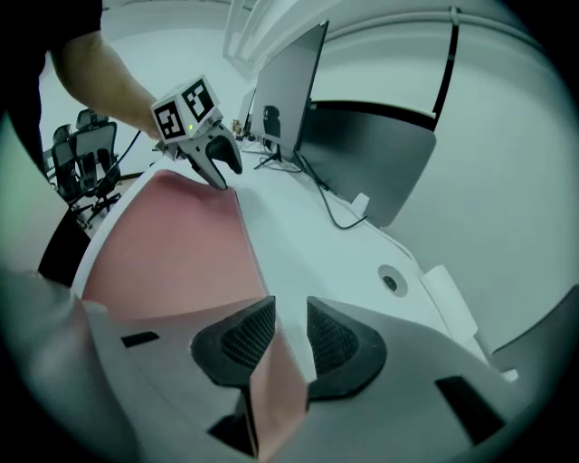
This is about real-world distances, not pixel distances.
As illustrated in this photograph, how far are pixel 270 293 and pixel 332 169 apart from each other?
0.403 metres

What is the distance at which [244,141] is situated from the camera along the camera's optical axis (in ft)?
2.630

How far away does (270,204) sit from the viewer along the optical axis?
0.295 metres

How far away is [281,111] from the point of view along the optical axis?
1.152 feet

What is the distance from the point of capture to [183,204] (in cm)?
21.8

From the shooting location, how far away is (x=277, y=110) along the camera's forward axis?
14.75 inches

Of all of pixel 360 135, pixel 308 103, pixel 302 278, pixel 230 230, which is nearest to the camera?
pixel 302 278

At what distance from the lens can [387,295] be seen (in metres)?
0.172

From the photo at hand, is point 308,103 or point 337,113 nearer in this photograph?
point 308,103

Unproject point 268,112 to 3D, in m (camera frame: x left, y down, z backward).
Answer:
(0.092, -0.467, -0.439)

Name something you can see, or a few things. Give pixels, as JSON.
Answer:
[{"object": "mat", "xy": [270, 381]}]

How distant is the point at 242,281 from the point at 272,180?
0.344 meters

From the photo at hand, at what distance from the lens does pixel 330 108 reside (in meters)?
0.344

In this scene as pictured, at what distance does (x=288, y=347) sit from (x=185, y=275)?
0.133 meters

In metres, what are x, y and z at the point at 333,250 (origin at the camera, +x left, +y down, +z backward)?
(-0.071, 0.036, -0.224)

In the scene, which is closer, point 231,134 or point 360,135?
point 231,134

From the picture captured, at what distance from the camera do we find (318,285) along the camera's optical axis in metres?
0.167

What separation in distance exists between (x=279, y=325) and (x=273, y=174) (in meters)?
0.454
